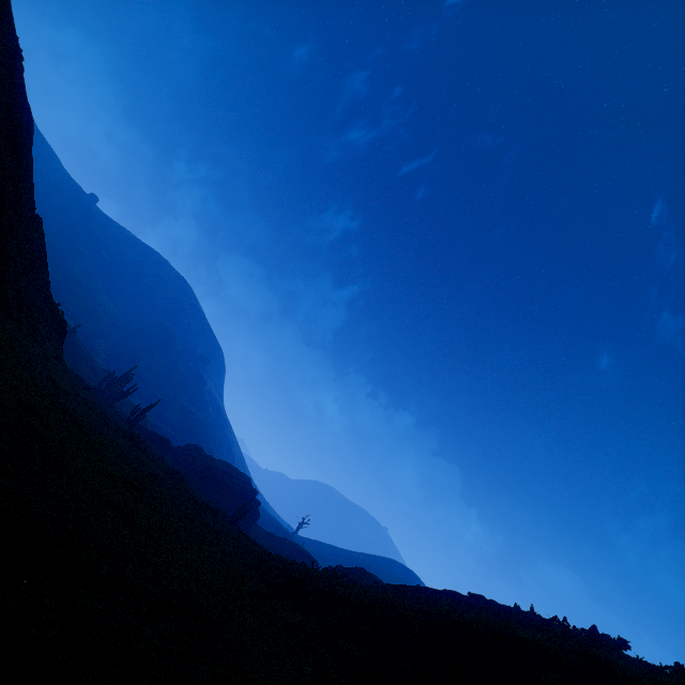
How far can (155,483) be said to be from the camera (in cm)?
1350

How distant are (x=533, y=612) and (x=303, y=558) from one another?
140 ft

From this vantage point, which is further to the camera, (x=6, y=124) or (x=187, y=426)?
(x=187, y=426)

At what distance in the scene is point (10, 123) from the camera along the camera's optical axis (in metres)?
11.9

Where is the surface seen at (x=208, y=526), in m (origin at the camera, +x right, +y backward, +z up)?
(-5.47, -13.95, -7.47)

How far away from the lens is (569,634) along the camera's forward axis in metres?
10.5

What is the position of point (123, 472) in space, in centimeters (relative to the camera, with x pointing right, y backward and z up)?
(-654, -1023, -388)

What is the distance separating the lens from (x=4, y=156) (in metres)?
11.6

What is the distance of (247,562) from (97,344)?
248 ft

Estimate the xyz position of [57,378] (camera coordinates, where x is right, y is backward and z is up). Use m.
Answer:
(-12.30, -14.77, -1.55)

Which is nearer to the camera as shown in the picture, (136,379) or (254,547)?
(254,547)

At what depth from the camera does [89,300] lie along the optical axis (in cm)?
7750

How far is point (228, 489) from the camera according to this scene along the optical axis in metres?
43.3

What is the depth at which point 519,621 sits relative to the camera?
1192 cm

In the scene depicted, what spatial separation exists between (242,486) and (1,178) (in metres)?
41.6

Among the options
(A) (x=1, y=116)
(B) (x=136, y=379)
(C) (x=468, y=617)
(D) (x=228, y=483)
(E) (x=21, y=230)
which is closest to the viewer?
(C) (x=468, y=617)

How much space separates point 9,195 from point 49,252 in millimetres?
85130

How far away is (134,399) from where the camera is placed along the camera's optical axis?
69.3m

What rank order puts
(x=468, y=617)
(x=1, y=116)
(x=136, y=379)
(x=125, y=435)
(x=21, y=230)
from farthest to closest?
(x=136, y=379) > (x=125, y=435) > (x=21, y=230) > (x=1, y=116) > (x=468, y=617)

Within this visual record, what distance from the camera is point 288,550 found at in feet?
160

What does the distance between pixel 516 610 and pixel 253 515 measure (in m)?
41.3

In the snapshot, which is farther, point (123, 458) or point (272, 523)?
point (272, 523)

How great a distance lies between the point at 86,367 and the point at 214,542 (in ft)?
183
